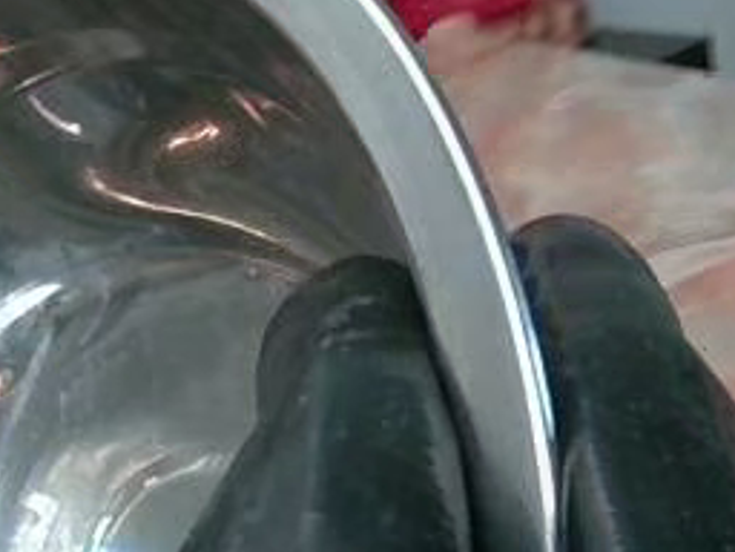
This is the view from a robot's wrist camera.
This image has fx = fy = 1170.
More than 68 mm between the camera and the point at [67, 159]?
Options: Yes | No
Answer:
Yes
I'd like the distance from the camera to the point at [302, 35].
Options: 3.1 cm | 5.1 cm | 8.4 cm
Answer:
8.4 cm
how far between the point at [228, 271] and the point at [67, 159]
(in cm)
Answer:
2.2 cm
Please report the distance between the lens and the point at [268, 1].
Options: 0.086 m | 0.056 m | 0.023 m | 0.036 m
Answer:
0.086 m
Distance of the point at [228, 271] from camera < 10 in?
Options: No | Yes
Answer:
Yes
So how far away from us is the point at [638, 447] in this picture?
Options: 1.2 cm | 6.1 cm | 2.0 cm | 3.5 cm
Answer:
6.1 cm
